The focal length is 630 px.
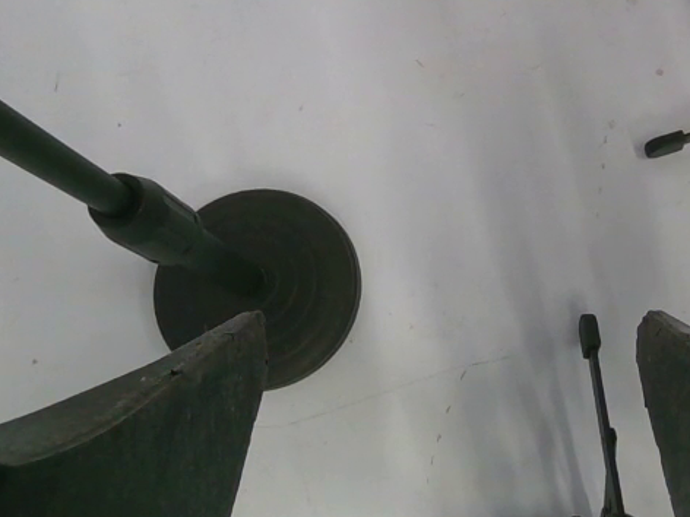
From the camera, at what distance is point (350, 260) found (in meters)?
0.346

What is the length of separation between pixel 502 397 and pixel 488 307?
48 mm

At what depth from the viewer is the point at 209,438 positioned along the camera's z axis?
4.79 inches

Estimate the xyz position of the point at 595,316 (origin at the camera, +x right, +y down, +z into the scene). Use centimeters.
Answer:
(13.5, 3.1, 32.2)

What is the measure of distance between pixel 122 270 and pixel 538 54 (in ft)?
0.892

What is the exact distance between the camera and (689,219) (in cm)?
32.5

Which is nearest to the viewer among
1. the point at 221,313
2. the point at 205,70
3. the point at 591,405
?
the point at 591,405

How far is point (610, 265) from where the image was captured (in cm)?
32.7

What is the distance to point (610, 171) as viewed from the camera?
0.339 meters

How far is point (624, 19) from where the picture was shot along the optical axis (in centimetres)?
36.0

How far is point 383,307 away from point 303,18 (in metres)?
0.190

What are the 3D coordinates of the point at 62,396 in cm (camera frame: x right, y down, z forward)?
(-14.7, 7.3, 36.6)

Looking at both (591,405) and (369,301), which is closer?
(591,405)

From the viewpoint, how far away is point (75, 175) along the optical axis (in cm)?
19.0

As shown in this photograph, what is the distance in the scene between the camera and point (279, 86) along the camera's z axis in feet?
1.277

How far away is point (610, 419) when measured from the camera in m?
0.308

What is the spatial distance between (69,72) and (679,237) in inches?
14.83

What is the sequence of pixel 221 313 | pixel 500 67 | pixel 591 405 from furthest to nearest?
1. pixel 500 67
2. pixel 221 313
3. pixel 591 405

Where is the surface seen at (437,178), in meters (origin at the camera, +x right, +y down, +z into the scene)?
(0.054, -0.046, 0.357)

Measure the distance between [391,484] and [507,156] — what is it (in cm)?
19.0

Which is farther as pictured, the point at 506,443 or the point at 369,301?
the point at 369,301

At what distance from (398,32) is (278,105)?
8.6 centimetres

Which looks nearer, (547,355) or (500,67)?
(547,355)
